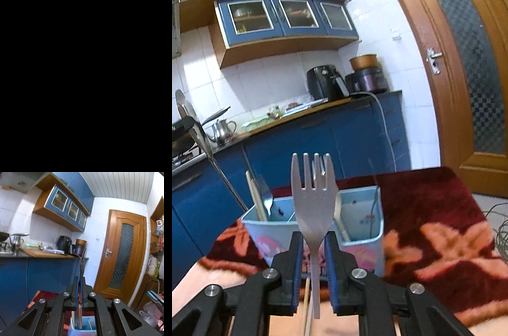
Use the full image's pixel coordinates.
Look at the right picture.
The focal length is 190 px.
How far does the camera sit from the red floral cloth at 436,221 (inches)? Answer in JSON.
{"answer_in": 11.3}
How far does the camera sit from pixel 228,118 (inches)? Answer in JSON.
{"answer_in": 42.2}
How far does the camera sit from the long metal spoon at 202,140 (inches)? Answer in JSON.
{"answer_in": 8.1}
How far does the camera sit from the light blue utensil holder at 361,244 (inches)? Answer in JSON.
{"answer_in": 7.9}
